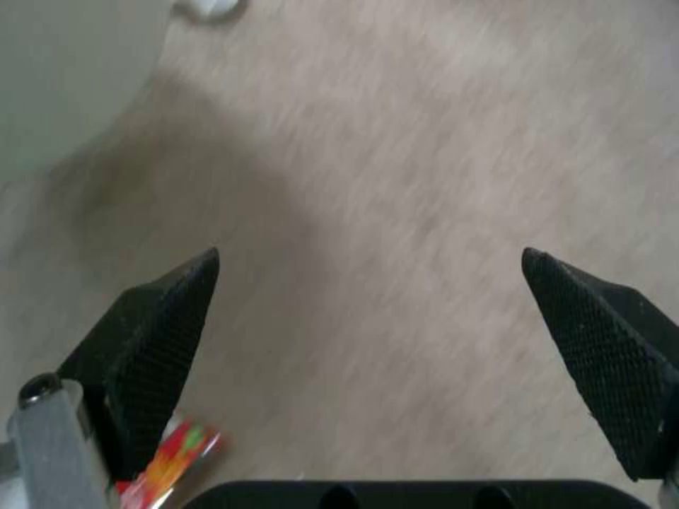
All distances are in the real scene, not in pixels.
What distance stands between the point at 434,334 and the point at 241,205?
0.175 meters

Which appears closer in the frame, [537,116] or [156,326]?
[156,326]

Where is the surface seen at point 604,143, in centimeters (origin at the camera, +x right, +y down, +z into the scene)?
(27.5, -8.6, 35.9)

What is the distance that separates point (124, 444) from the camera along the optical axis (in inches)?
2.78

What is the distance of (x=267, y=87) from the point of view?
13.57 inches

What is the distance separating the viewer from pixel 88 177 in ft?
0.990

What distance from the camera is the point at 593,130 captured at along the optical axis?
366mm

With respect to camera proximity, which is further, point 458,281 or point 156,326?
point 458,281

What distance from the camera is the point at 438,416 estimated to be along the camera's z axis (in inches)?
8.90

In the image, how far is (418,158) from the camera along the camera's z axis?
0.322 meters

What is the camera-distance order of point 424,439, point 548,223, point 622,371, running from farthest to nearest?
1. point 548,223
2. point 424,439
3. point 622,371

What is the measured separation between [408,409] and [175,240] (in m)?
0.210

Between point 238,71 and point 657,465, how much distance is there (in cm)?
36.8

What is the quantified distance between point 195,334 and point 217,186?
0.216 meters

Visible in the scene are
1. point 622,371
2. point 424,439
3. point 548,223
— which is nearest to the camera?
point 622,371

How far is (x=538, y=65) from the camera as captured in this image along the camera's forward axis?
1.324 feet

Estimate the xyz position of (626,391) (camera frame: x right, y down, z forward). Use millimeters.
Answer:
(64, 23, 77)

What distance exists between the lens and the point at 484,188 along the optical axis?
315 mm

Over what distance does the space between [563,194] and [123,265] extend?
0.389 metres

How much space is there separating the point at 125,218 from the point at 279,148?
13.7 centimetres

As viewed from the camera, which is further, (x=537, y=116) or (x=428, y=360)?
(x=537, y=116)

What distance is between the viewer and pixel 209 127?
0.319 m

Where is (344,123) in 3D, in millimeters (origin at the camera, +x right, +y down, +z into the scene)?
(4, -94, 334)
